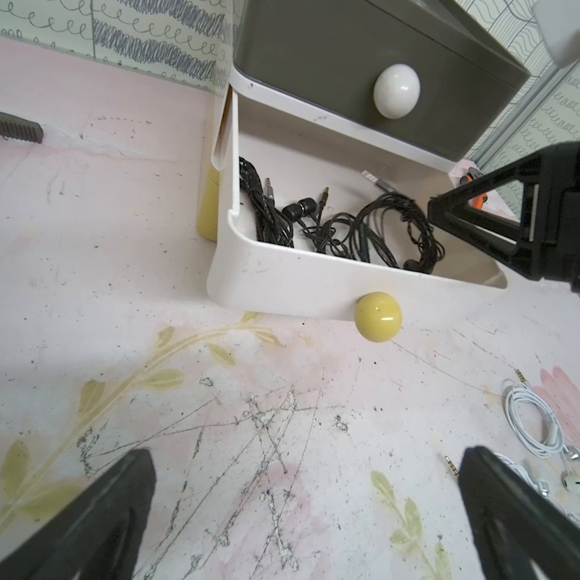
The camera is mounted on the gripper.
Jaw opening for the round yellow-green ball knob? -> 1.1 inches
Find the depth of the round yellow-green ball knob. -> 7.5 inches
